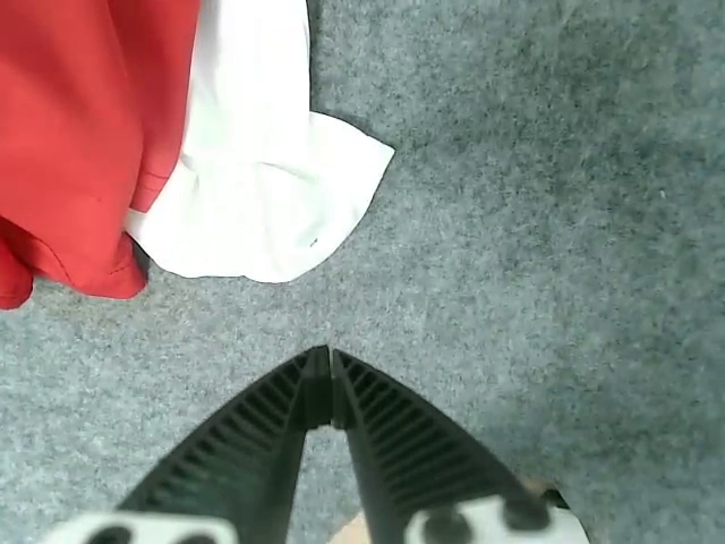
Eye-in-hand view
I need to know: is the white shirt @ (273, 170) over 40 centimetres from the camera?
No.
Report the depth value at the surface at (22, 326). Round it. Write numbers in words.
Twenty-four centimetres.
How far does the camera sit from the surface at (537, 95)? Round it. Write numbers in words.
Twenty-one centimetres.
Estimate depth: the surface at (471, 158). Round it. Write numbers in words.
Twenty-one centimetres.
